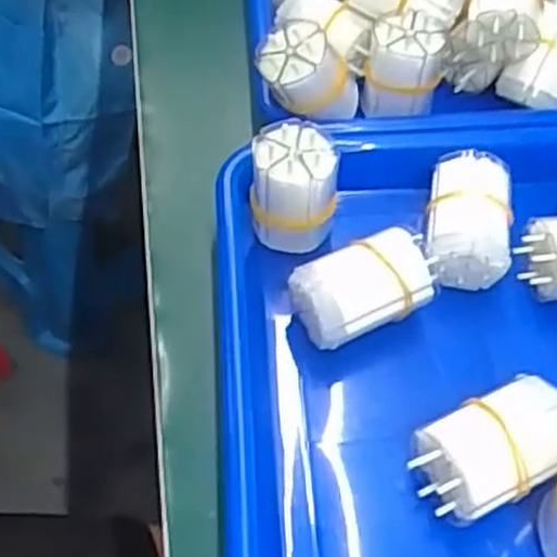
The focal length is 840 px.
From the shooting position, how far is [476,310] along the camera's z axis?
40.4 centimetres

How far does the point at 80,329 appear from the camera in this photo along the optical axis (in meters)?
1.18

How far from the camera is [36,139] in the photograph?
0.84 m

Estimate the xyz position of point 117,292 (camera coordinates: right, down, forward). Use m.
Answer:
(-0.214, 0.014, 1.134)

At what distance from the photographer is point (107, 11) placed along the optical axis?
2.585 ft

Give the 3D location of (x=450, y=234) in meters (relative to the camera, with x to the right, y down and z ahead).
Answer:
(0.080, -0.021, 0.389)

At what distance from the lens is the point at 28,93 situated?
793 millimetres

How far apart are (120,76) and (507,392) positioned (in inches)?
22.94

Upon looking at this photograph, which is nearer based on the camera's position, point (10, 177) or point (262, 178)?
point (262, 178)

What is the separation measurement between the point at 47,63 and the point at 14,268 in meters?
0.43

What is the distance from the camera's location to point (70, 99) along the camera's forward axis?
814 mm

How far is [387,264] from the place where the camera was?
1.232 feet

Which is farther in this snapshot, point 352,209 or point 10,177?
point 10,177

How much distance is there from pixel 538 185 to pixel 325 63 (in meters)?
0.14

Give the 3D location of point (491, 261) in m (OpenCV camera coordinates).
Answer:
(0.097, -0.009, 0.384)

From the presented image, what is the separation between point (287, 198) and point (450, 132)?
0.360 feet

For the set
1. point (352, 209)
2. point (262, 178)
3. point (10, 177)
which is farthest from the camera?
point (10, 177)

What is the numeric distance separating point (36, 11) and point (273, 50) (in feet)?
1.31

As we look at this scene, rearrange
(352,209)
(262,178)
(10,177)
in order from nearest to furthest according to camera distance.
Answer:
(262,178) < (352,209) < (10,177)

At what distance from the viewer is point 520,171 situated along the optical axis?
44.8 cm

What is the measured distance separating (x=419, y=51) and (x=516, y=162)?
81mm

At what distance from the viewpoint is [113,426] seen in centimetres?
123.3
